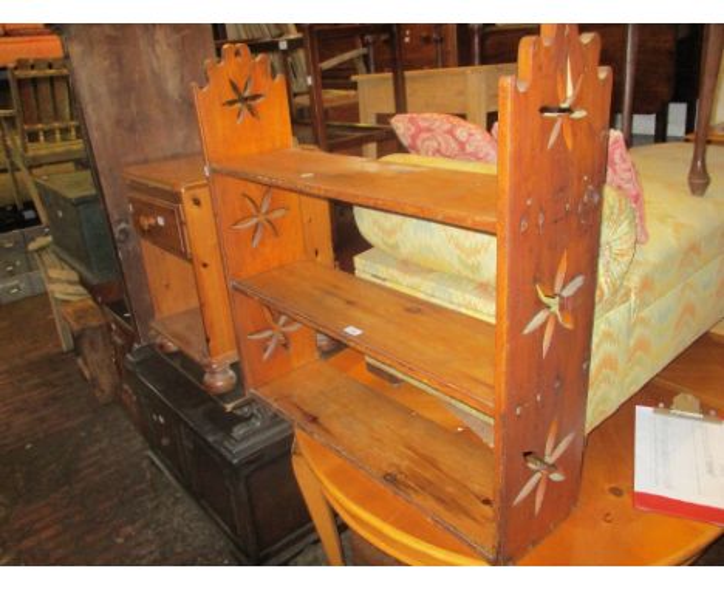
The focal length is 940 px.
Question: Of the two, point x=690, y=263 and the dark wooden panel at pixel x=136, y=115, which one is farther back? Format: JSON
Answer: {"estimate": "dark wooden panel at pixel x=136, y=115"}

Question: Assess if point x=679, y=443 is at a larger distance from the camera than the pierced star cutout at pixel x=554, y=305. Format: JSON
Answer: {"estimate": true}

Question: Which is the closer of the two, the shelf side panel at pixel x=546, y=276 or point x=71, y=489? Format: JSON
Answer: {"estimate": "shelf side panel at pixel x=546, y=276"}

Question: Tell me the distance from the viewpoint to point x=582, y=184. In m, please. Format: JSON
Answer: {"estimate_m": 1.45}

